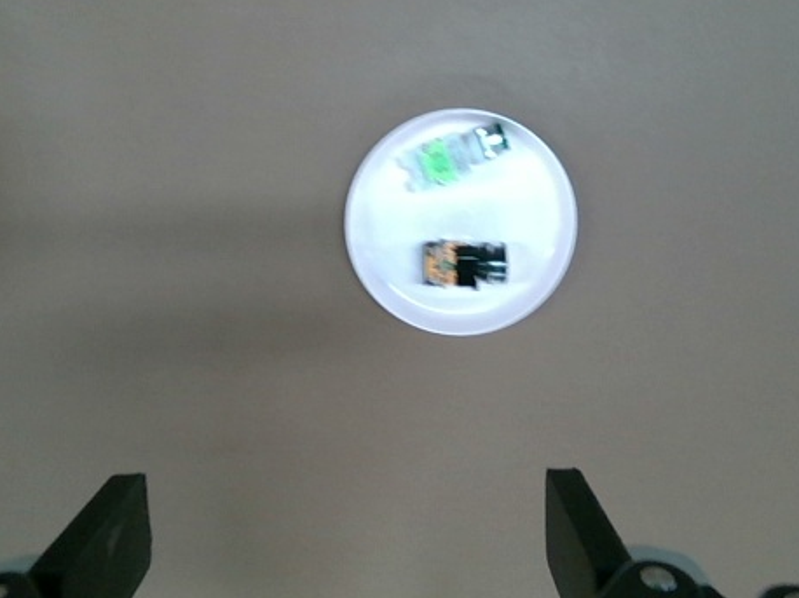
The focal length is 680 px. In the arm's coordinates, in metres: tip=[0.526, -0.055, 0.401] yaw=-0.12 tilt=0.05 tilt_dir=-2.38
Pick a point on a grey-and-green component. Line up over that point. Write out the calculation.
Grey-and-green component: at (457, 156)
Going straight down, the gripper lands at: (387, 236)
Gap right in the picture ≈ 0.055 m
Gap up in the picture ≈ 0.067 m
Picture right, in the arm's axes = (cos(yaw), sin(yaw)) = (cos(-0.12), sin(-0.12)) = (0.993, -0.120)
Picture up, in the arm's axes = (-sin(yaw), cos(yaw)) = (0.120, 0.993)
Move = gap right × picture right + gap up × picture up = 0.055 × (0.993, -0.120) + 0.067 × (0.120, 0.993) = (0.063, 0.060) m
New position = tip + move = (0.526, -0.055) + (0.063, 0.060) = (0.589, 0.005) m
Distance to move = √(0.063² + 0.060²) = 0.087 m
Already lined up (within 0.02 m)? 0.087 ≥ 0.02, so no
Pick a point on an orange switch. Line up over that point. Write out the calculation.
Orange switch: at (463, 265)
Going straight down, the gripper lands at: (387, 236)
Gap right in the picture ≈ 0.060 m
Gap up in the picture ≈ -0.021 m
Picture right, in the arm's axes = (cos(yaw), sin(yaw)) = (cos(-0.12), sin(-0.12)) = (0.993, -0.120)
Picture up, in the arm's axes = (-sin(yaw), cos(yaw)) = (0.120, 0.993)
Move = gap right × picture right + gap up × picture up = 0.060 × (0.993, -0.120) + (-0.021) × (0.120, 0.993) = (0.057, -0.028) m
New position = tip + move = (0.526, -0.055) + (0.057, -0.028) = (0.583, -0.083) m
Distance to move = √(0.057² + (-0.028)²) = 0.064 m
Already lined up (within 0.02 m)? 0.064 ≥ 0.02, so no
